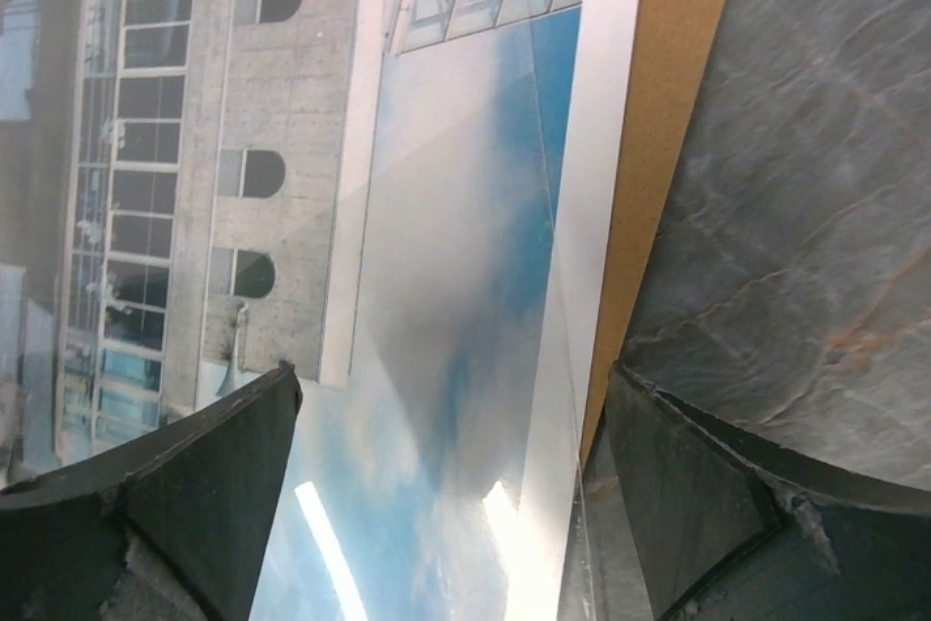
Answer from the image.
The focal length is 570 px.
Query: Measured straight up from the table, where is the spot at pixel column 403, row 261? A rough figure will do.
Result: 0 centimetres
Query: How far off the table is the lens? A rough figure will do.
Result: 16 centimetres
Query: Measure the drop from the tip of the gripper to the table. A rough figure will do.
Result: 2 centimetres
